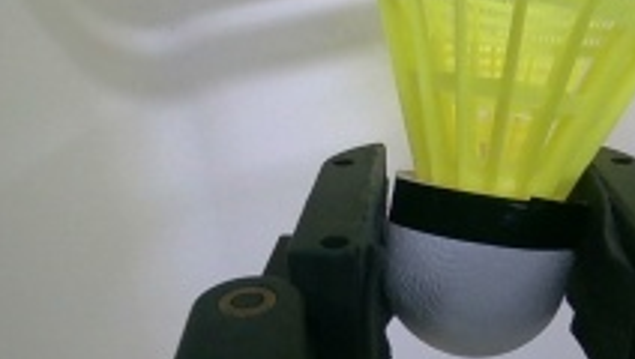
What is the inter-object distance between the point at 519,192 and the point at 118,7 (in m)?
0.151

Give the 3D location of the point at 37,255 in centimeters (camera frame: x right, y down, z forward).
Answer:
(-8.0, 2.3, 20.5)

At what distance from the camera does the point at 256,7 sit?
0.201 m

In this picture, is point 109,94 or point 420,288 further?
point 109,94

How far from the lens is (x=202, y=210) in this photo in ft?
0.655

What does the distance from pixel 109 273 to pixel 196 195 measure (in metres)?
0.034

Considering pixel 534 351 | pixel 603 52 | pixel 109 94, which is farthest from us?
pixel 109 94

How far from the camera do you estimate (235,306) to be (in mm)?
80

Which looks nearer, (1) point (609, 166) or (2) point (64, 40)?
(1) point (609, 166)

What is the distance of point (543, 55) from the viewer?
0.081 meters

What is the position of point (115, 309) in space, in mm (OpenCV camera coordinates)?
(-58, 38, 200)

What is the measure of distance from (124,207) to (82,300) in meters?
0.030

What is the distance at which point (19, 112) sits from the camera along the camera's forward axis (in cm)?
20.9

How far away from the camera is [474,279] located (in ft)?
0.294

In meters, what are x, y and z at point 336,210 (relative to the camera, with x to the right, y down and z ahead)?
(0.003, 0.004, 0.092)

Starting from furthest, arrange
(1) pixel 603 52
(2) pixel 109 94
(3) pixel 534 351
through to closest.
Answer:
1. (2) pixel 109 94
2. (3) pixel 534 351
3. (1) pixel 603 52

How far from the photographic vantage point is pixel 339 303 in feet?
0.263

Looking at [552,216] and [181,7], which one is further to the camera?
[181,7]

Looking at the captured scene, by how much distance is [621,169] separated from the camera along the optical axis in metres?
0.097

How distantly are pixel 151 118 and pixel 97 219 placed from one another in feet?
0.111

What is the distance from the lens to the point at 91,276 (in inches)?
7.95

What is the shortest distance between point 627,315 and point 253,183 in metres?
0.137

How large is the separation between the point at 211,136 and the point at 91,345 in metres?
0.070
